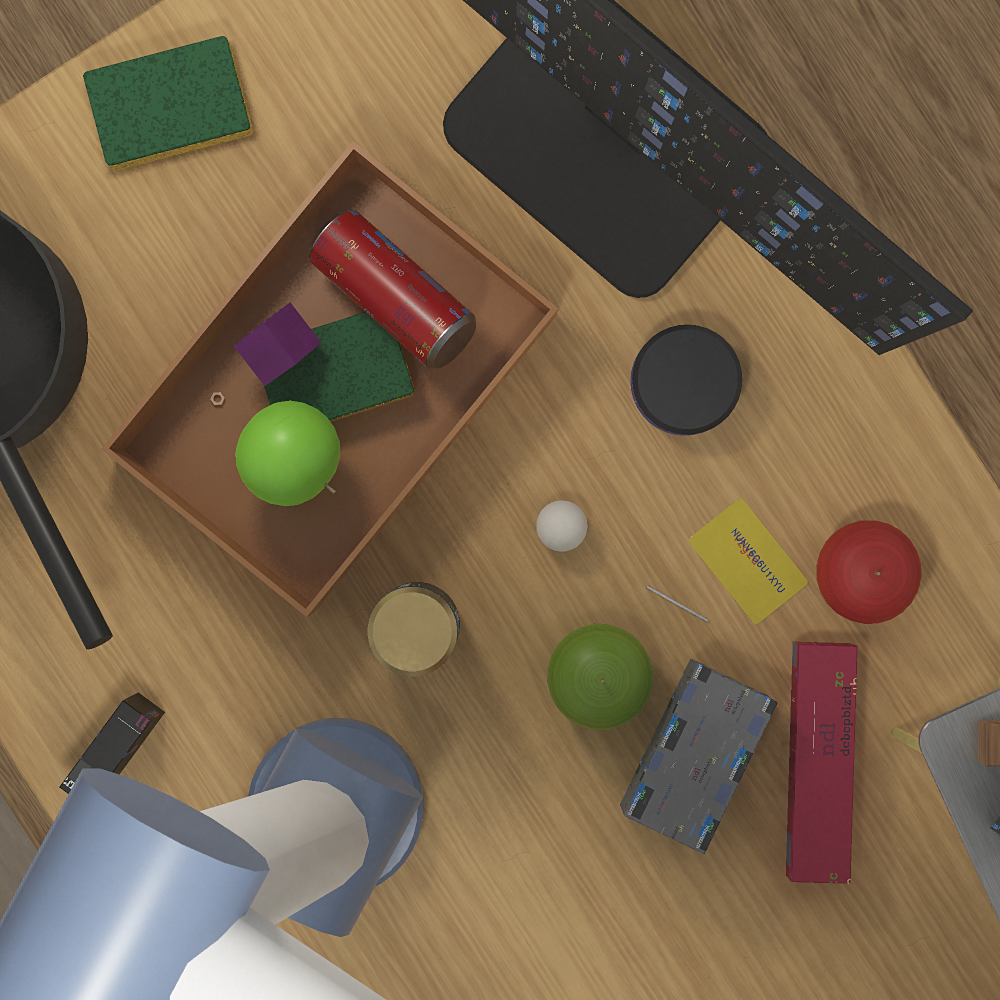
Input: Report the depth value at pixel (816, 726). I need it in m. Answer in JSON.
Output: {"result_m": 1.83}
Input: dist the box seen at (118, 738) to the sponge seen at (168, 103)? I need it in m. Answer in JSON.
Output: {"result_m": 0.49}
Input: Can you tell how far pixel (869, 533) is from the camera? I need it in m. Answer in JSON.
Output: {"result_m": 1.80}
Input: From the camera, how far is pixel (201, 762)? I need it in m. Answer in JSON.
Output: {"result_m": 1.86}
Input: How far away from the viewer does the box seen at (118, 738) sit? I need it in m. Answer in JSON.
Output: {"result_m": 1.79}
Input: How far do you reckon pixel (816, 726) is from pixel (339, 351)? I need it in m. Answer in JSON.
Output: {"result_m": 0.47}
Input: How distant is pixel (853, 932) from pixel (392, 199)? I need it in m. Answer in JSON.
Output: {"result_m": 0.68}
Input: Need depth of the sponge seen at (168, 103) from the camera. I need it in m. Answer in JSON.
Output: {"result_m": 1.83}
